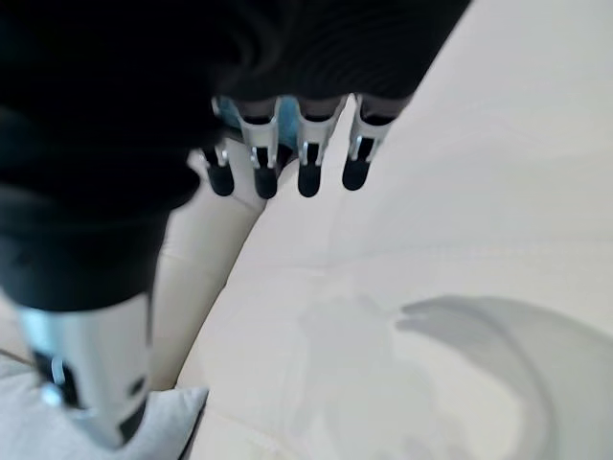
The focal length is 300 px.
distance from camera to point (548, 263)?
17.3 cm
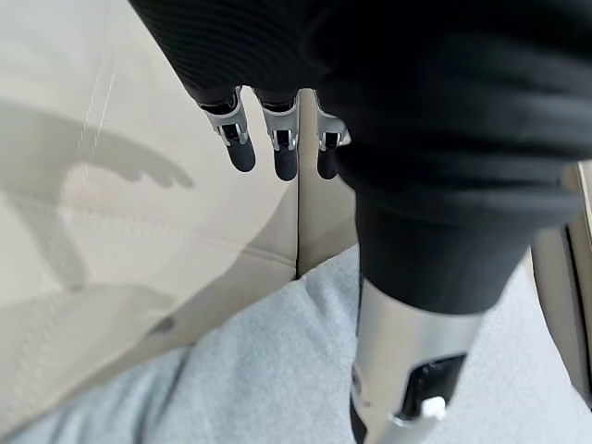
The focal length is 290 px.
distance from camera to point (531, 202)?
5.0 cm
